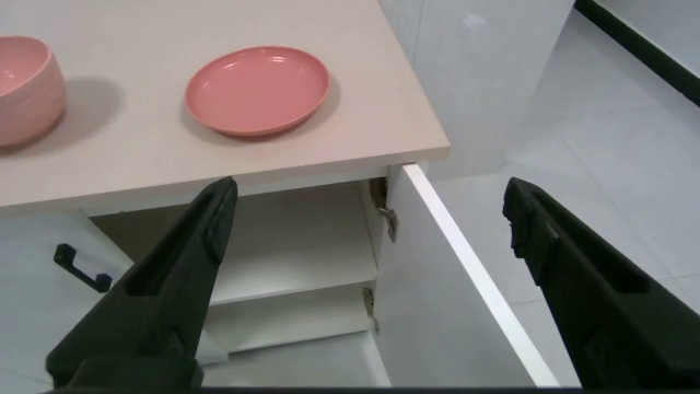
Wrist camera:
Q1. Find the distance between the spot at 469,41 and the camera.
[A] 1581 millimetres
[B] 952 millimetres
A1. B

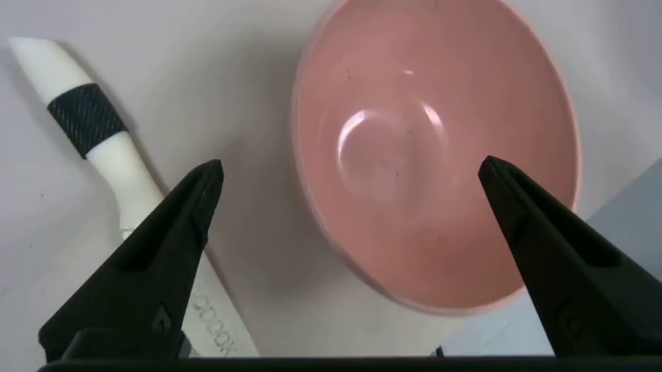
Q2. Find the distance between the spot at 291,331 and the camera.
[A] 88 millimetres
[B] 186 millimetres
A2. B

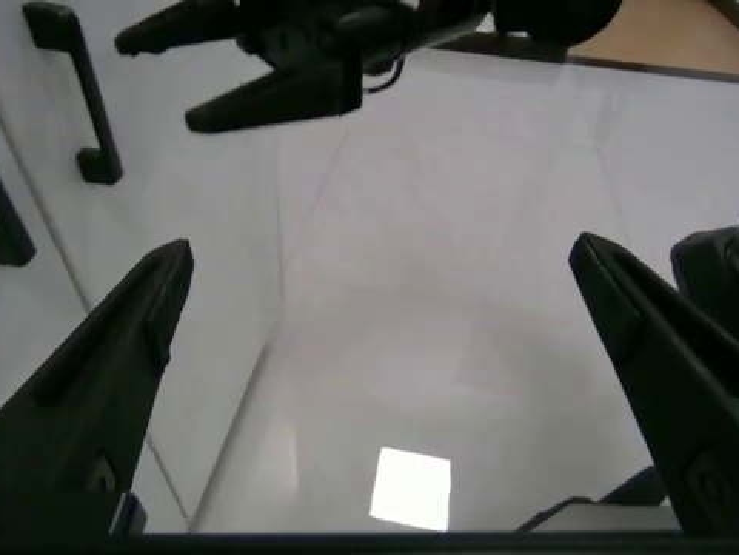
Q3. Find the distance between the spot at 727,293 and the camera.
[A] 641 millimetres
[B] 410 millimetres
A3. B

